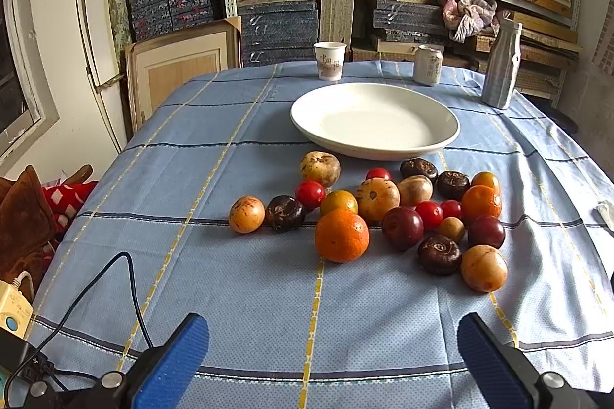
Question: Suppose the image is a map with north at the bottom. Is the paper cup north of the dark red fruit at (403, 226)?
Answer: no

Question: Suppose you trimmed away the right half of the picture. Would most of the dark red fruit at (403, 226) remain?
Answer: no

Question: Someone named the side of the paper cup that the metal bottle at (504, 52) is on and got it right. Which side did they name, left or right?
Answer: right

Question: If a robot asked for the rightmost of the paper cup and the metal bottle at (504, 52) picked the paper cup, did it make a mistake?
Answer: yes

